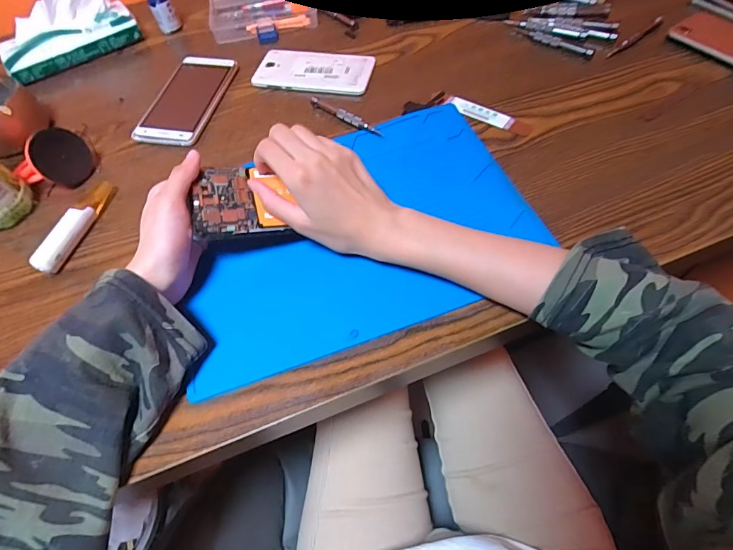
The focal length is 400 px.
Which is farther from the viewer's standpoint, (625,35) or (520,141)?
(625,35)

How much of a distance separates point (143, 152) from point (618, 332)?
48.8 cm

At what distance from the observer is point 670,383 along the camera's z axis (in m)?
0.258

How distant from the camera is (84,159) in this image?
42.4cm

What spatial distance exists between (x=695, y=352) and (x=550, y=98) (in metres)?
0.317

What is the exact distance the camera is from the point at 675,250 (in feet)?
1.097

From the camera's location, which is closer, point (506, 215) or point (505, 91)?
point (506, 215)

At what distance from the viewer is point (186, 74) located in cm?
50.3

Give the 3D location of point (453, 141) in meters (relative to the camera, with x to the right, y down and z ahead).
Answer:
(0.090, -0.139, 0.417)

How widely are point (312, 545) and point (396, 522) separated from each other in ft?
0.319

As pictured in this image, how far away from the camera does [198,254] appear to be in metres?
0.359

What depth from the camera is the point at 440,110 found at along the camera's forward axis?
442mm

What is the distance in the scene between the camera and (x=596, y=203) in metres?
0.371

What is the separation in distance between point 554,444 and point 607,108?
39.2 cm

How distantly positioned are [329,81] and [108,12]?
34.3 centimetres

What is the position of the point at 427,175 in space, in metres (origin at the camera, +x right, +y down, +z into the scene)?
(0.061, -0.100, 0.402)

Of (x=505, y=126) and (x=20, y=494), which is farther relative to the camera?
(x=505, y=126)

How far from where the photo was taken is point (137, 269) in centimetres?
29.7

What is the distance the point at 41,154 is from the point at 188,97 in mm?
166

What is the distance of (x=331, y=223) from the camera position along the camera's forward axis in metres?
0.321

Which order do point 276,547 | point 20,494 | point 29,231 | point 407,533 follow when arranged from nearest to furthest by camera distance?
point 20,494 → point 29,231 → point 407,533 → point 276,547

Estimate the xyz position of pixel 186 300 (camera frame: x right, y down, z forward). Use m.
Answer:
(-0.153, 0.022, 0.340)

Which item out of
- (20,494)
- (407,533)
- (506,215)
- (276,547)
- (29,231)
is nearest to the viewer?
(20,494)
